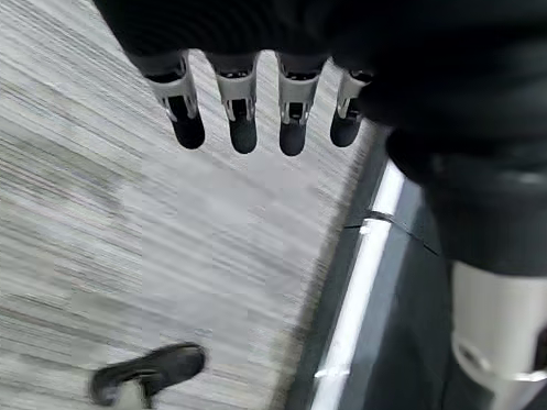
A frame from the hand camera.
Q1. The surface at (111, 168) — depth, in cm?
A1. 60.6cm

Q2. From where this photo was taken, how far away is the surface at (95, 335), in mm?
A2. 563mm

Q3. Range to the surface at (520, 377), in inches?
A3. 2.5in

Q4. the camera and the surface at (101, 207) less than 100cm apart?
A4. Yes

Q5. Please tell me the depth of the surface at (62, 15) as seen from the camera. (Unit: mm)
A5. 600mm

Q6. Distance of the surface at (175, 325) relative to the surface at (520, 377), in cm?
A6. 62.6cm

